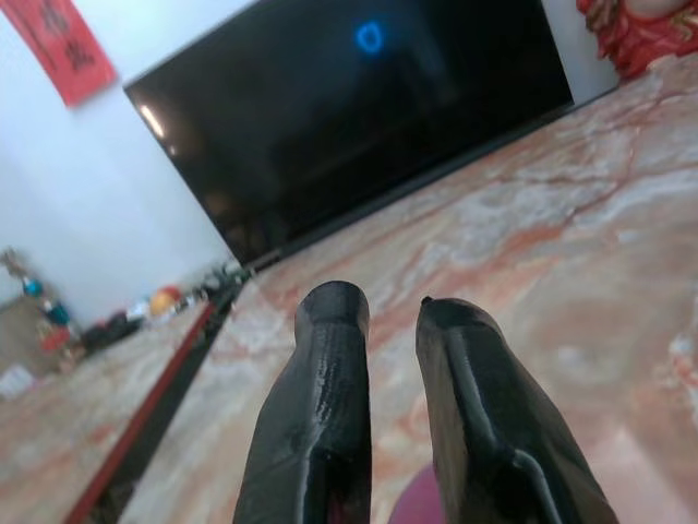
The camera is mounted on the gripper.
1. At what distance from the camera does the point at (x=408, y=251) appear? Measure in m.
0.599 metres.
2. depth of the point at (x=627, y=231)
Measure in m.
0.387 metres.
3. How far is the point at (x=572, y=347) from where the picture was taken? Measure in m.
0.308 metres.
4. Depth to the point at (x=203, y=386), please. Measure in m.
0.566 metres.
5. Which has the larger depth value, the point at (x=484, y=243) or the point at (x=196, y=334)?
The point at (x=196, y=334).
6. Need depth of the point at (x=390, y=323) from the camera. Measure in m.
0.461 metres.
